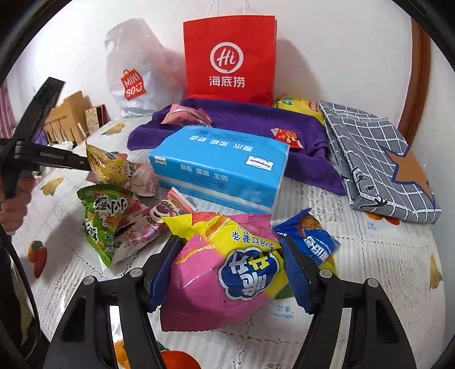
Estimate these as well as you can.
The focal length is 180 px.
Query: To be at the pink packet at [184, 113], must the blue logo go farther from the camera or closer to it?
Result: farther
Query: Please say whether the light blue rectangular tissue pack is narrow enough for gripper fingers that open to 22 centimetres. Answer yes or no.
Result: yes
Query: which direction in depth does the small red sachet travel to get to the light blue rectangular tissue pack: farther from the camera or closer to it?
Result: closer
Query: With the blue logo as the reference, is the pink packet at [184, 113] down or up on screen?
Result: up
Query: Relative to the yellow packet at [109, 165], is the purple towel at [242, 119] on the left or the right in the image?
Result: right
Query: in this photo, which way does the small dark blue biscuit packet at [308, 238] have to slide to end up at the light blue rectangular tissue pack: right or left?
Result: left
Query: To reach the light blue rectangular tissue pack, does the green packet at [102, 218] need to go left or right, judging by the image?
Result: right
Query: If the robot picked up the green packet at [102, 218], which way would it have to carry it in the image to reach the pink packet at [184, 113], down or up?
Result: up
